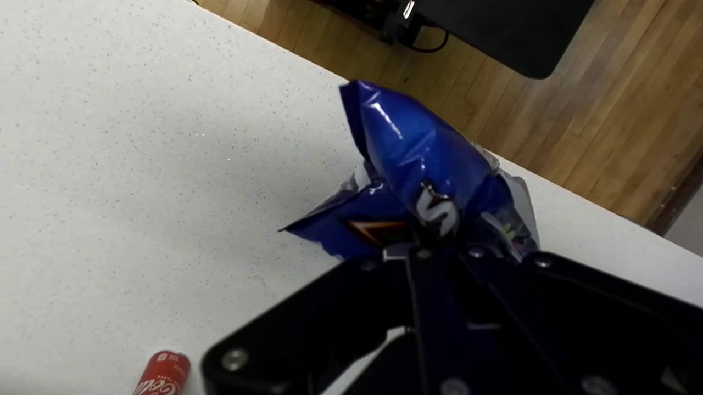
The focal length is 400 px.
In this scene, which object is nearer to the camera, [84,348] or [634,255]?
[84,348]

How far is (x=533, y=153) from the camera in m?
1.488

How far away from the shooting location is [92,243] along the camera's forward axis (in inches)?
20.00

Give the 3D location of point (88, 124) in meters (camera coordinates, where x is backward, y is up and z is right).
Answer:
(-0.463, 0.079, -0.308)

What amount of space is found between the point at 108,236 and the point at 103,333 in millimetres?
148

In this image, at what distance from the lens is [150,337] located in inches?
22.01

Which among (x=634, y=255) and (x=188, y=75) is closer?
(x=188, y=75)

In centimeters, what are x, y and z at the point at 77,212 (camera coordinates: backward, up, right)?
(-49.3, -2.4, -34.2)

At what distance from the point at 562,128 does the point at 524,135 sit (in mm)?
148

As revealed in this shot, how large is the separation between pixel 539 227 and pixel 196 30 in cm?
51.8

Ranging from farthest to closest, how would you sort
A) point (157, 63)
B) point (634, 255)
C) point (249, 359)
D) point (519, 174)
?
point (634, 255), point (519, 174), point (157, 63), point (249, 359)

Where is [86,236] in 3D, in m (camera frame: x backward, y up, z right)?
(-0.504, -0.054, -0.338)

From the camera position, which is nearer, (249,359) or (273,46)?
(249,359)

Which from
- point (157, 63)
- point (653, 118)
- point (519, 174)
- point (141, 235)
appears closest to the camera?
point (157, 63)

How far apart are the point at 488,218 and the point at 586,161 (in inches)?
63.34

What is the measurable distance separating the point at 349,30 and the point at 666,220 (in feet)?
4.732

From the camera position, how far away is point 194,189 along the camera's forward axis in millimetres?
501

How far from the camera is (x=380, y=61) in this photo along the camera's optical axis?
1.317 metres

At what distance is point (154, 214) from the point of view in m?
0.505

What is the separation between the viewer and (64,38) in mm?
434

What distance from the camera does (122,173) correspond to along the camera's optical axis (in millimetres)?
485

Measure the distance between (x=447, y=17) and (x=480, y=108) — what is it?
996mm

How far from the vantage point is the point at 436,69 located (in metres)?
1.348
